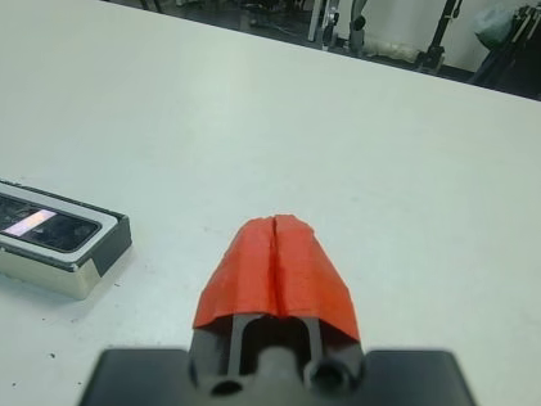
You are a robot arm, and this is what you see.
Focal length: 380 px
Q1. Could you estimate how far the surface at 536,75 is from the camera?
A1. approximately 163.7 cm

Q2. Okay, the surface at 76,118 versus the surface at 163,210: which one's closer to the camera?
A2. the surface at 163,210

Q3. Depth of the surface at 99,62 from the viewer?
A3. approximately 47.0 cm

